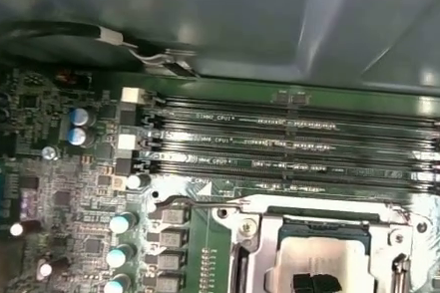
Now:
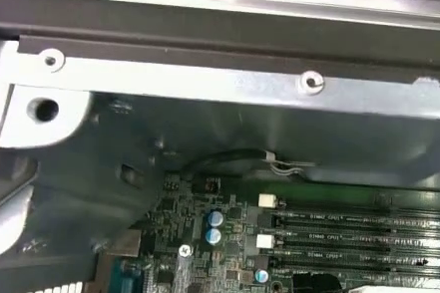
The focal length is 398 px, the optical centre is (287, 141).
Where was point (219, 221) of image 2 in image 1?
[82, 120]
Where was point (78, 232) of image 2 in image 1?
out of view
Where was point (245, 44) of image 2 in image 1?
out of view
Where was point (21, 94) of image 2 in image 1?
out of view
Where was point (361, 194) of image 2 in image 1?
[257, 91]
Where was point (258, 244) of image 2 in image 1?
[122, 145]
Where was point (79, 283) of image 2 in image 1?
out of view
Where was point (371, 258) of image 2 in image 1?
[265, 164]
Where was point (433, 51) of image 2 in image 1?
out of view
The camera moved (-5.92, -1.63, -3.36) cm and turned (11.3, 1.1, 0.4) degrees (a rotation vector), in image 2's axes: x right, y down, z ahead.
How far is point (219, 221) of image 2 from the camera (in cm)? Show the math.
In image 1: (82, 120)
Lens distortion: small
Without the rotation = (82, 120) rotated by (-11.3, -1.1, -0.4) degrees = (70, 201)
Disparity in x = 70 - 219 = -149 px
Pixels from centre = 70 - 287 = -217 px
Depth = (focal length * move right - pixels from centre * move ahead) / disparity = (398 * (-5.92) - (-217) * (-3.36)) / (-149) = (-2356.16 - 729.12) / (-149) = -3085.28 / (-149) = 20.7 cm
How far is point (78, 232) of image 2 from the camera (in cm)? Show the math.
In image 1: out of view, so can't triangulate
Depth ≈ 12.3 cm
